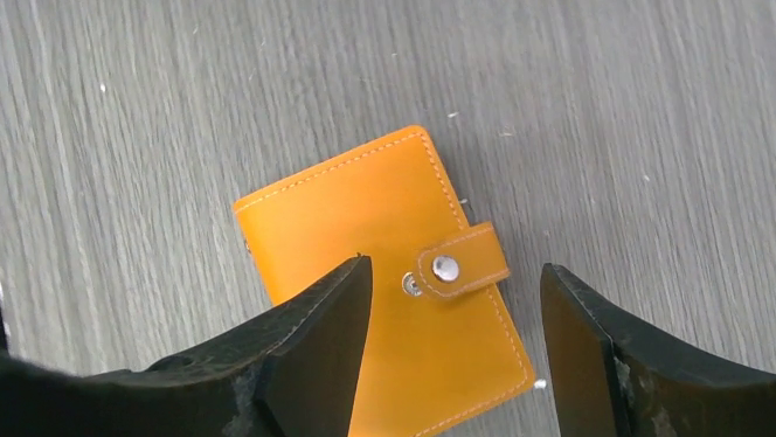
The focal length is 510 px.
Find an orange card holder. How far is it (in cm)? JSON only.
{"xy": [369, 203], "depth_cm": 17.6}
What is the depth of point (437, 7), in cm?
20.1
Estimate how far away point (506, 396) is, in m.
0.183
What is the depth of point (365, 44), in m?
0.198
